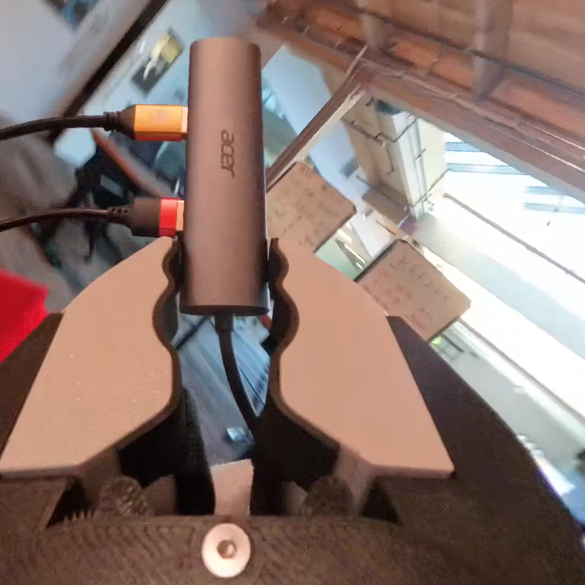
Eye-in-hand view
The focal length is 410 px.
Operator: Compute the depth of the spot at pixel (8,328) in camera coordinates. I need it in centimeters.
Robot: about 32.8 cm
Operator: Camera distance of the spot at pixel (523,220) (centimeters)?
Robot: about 540.8 cm
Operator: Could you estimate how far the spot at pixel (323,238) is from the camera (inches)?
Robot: about 49.6 in
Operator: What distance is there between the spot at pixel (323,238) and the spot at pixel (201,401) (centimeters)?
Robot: about 151.4 cm
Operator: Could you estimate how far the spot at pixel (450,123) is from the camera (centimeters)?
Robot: about 408.9 cm
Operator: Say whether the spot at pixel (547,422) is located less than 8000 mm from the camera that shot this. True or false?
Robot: true
